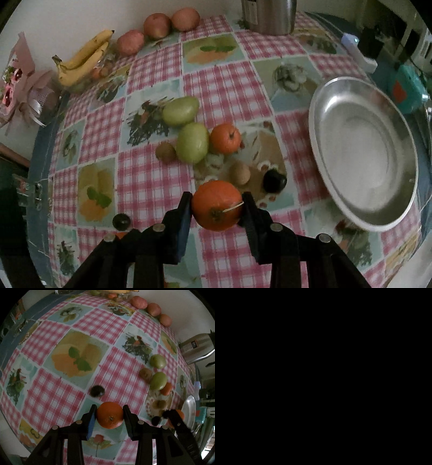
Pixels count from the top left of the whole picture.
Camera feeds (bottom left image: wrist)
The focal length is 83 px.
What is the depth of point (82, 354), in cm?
16.1
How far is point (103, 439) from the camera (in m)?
0.146
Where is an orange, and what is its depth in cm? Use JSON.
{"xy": [109, 415], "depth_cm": 9.5}
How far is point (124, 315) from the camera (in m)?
0.207
